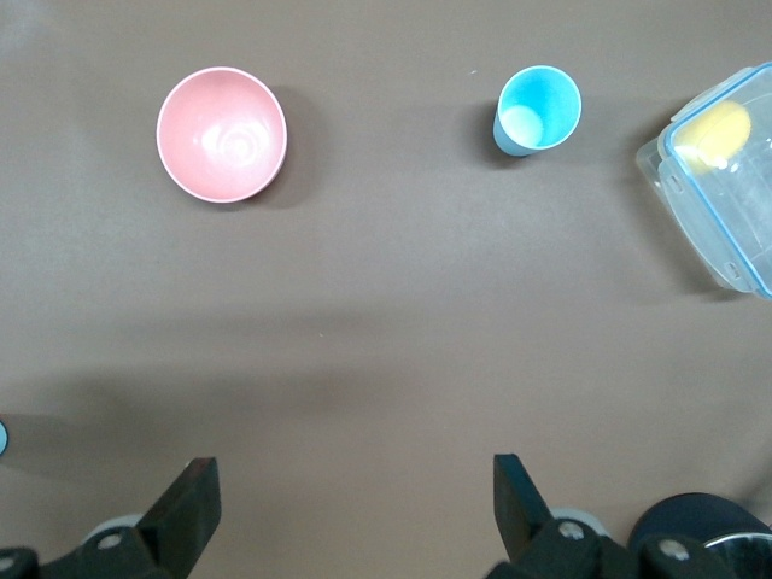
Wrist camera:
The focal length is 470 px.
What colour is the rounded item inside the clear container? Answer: Yellow
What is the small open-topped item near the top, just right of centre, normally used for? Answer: Holding drinks
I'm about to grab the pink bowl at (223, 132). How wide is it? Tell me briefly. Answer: My estimate is 135 millimetres.
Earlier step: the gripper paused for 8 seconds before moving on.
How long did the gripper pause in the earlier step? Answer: 8 seconds
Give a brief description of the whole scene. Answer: A pink bowl, a blue cup and a clear container with a yellow object inside sit on a plain greyish-brown surface. Two dark gripper fingers reach in from the bottom edge, and a dark rounded object is partly visible at the lower right.
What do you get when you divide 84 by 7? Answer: Dividing 84 by 7 gives 12.
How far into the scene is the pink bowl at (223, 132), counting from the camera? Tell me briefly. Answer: Approximately 506 millimetres.
